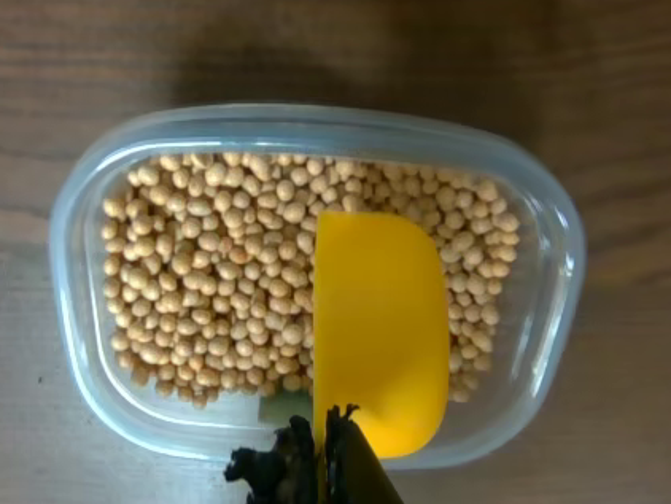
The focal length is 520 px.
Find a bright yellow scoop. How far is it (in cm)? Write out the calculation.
Position in the image: (380, 326)
Endpoints: (314, 334), (447, 334)
Size in pixels = 447 - 314 = 133 px
Real size ≈ 3.2 cm
Depth = focal length × real size / size in pixels = 520 × 3.2 / 133 = 12.5 cm
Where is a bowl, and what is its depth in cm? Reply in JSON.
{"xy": [320, 131], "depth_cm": 14.2}
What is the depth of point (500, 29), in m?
0.193
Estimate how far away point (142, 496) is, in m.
0.292
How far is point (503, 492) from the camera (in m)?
0.292
